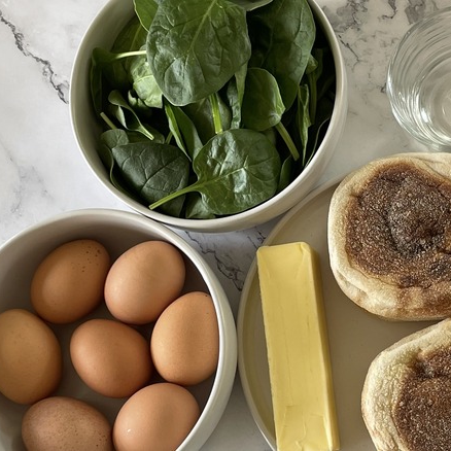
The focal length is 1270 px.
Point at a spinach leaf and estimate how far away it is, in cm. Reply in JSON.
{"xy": [233, 172], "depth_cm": 66.7}
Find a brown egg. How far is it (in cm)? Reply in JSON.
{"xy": [23, 356], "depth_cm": 67.6}
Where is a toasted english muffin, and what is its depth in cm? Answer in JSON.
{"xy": [414, 237], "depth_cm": 67.7}
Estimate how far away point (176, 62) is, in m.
0.655
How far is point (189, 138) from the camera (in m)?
0.693
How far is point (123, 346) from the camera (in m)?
0.676
